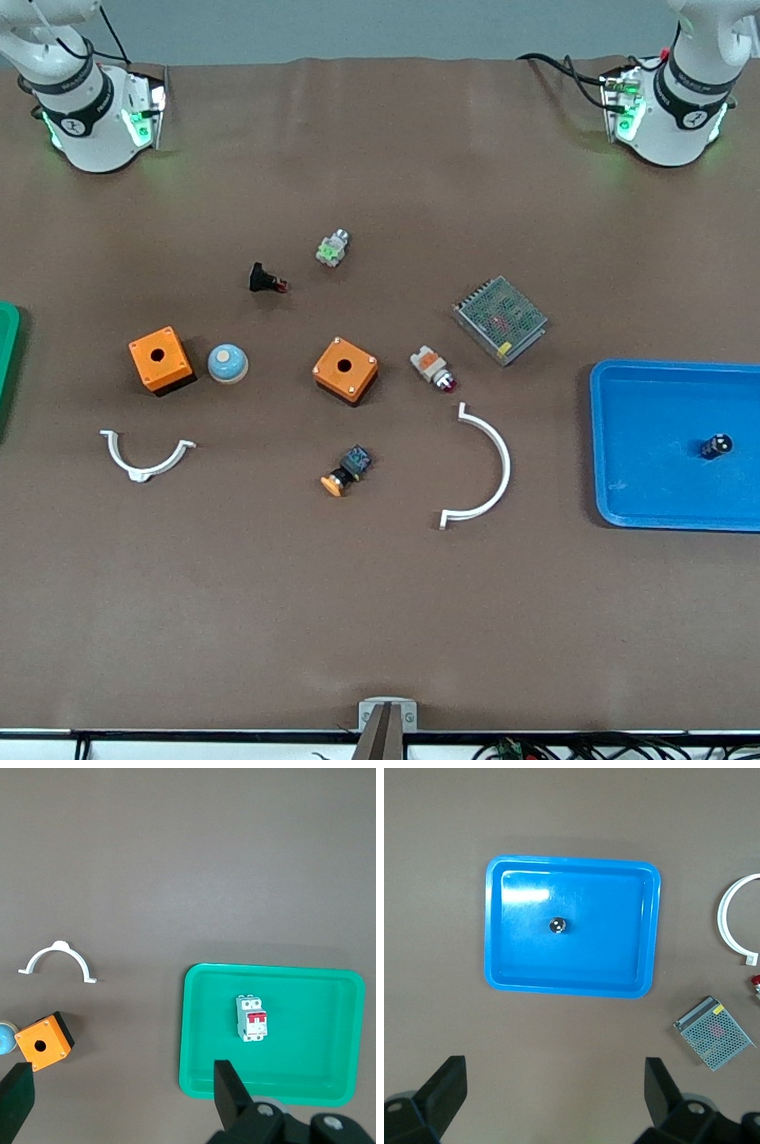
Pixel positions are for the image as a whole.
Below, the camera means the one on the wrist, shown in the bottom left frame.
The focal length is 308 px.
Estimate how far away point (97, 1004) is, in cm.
61.3
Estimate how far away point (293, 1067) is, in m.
0.604
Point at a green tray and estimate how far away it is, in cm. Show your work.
Position in the image: (204, 1081)
Endpoints: (181, 1028), (360, 1040)
Span in pixels = sqrt((360 - 181)^2 + (1040 - 1028)^2) = 179 px
Actual span ≈ 33.0 cm
Distance from the camera = focal length * actual span / span in pixels = 308 * 33.0 / 179 = 56.8 cm
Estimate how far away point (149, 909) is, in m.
0.592
